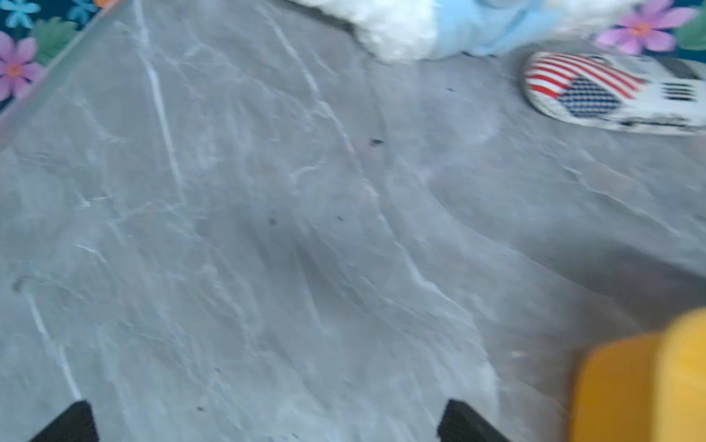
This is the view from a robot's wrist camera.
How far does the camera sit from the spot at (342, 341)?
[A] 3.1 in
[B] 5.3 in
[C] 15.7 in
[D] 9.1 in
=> [D] 9.1 in
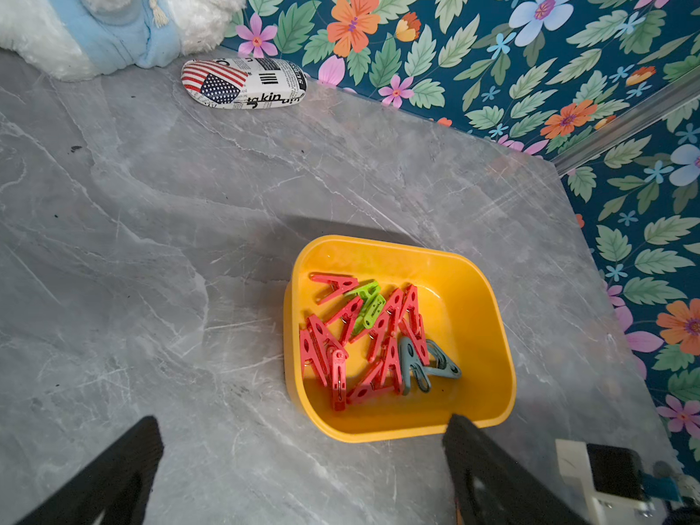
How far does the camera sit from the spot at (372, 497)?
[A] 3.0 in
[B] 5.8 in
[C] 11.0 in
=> [C] 11.0 in
